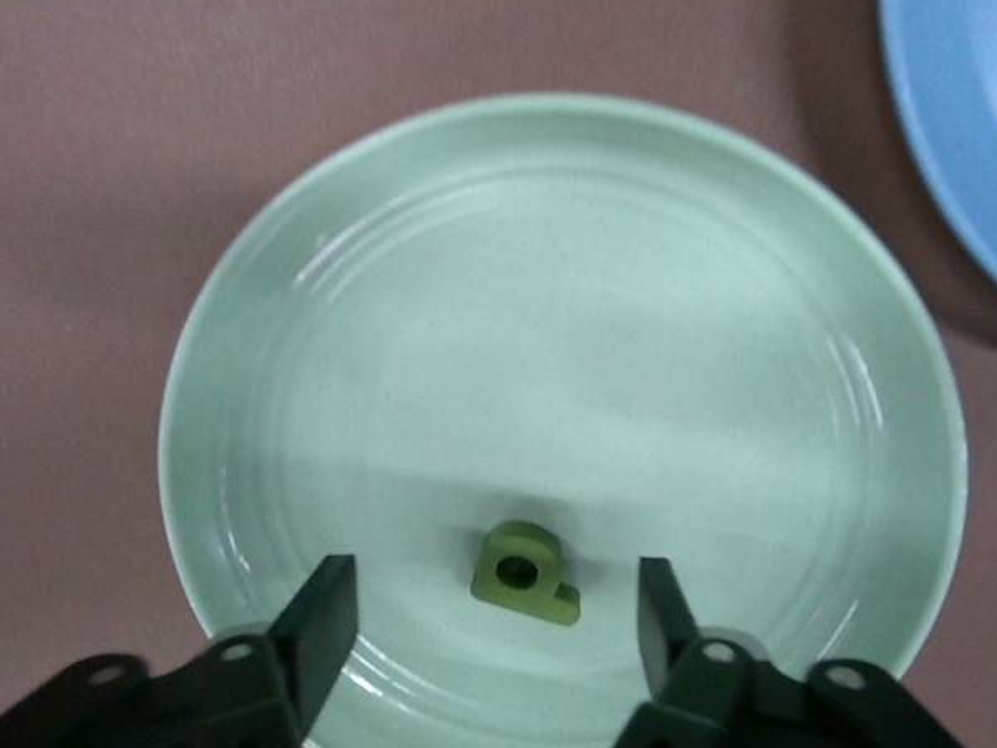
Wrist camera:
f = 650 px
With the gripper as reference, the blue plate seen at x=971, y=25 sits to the right.
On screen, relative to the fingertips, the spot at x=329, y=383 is higher.
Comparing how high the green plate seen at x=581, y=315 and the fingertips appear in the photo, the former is higher.
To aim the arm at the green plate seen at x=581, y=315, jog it 22 millimetres to the right and 74 millimetres up.
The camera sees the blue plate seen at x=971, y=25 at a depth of 137 millimetres.
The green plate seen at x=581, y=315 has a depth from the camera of 167 millimetres.
